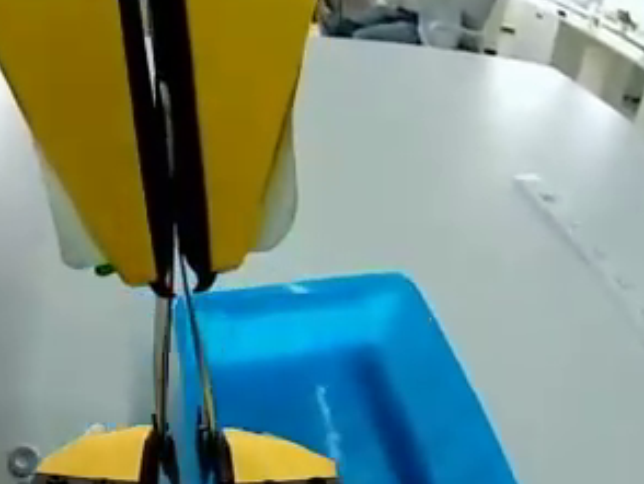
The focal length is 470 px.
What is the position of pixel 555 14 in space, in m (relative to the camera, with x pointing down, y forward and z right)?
(-1.388, 2.484, 1.623)

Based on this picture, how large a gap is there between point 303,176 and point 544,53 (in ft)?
9.759

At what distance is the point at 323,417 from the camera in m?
0.223

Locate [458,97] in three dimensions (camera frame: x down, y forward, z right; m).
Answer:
(-0.203, 0.637, 0.209)

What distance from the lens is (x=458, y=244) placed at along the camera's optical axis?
363 mm

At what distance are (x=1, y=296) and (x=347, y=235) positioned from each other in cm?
24.1

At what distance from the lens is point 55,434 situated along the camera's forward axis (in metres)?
0.179

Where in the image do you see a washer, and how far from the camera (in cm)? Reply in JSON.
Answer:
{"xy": [20, 461], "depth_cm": 16.3}

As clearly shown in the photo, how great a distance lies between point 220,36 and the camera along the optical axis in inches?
1.98

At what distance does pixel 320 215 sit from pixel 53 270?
19.8cm

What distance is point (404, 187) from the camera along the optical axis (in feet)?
1.345

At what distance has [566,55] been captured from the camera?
8.407 ft

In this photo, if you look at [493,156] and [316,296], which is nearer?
[316,296]

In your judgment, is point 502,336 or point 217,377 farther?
point 502,336

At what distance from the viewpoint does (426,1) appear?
6.073 feet

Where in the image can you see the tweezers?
(163, 342)

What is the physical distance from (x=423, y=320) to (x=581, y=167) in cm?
46.5

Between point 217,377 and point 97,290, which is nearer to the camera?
point 217,377

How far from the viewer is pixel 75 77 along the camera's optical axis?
0.146ft
